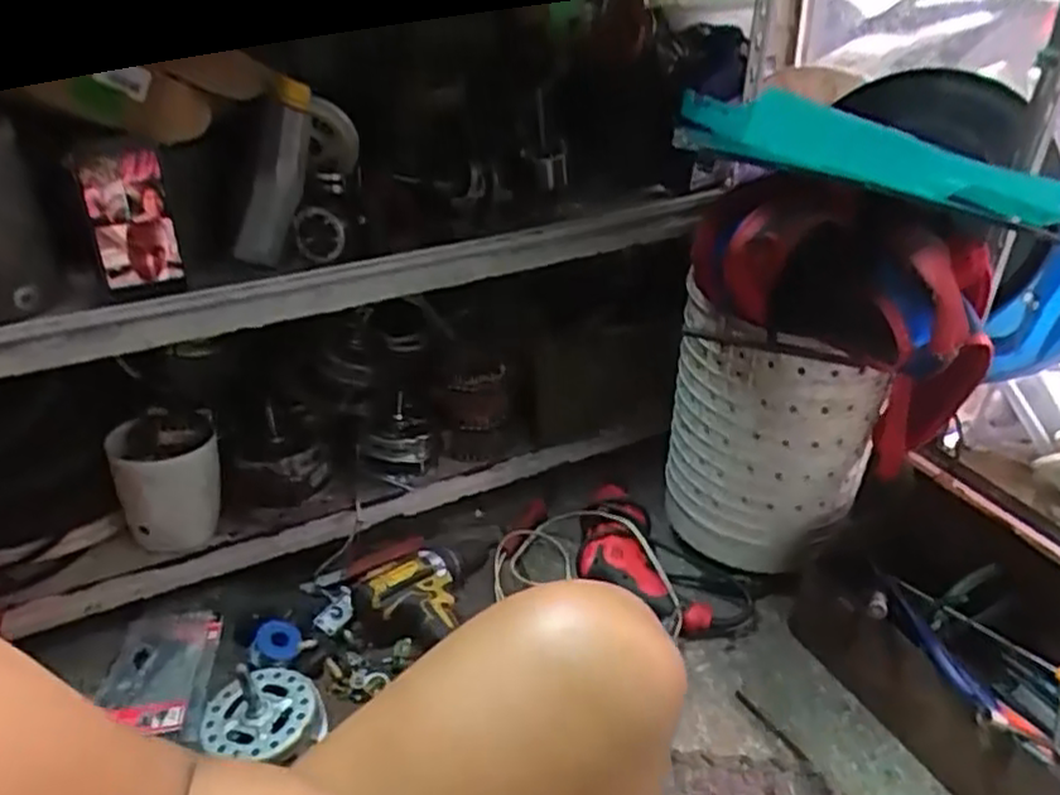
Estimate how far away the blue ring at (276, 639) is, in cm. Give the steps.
Edges: (252, 641), (302, 641)
True span ≈ 5.9 cm
Span in the image = 302 - 252 = 50 px
Focal length ≈ 780 px
Distance = focal length × true span / span in the image = 780 × 5.9 / 50 = 92.0 cm
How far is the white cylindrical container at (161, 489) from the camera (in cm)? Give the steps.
Edges: (161, 408), (161, 553)
True span ≈ 18.5 cm
Span in the image = 553 - 408 = 145 px
Distance = focal length × true span / span in the image = 780 × 18.5 / 145 = 99.5 cm
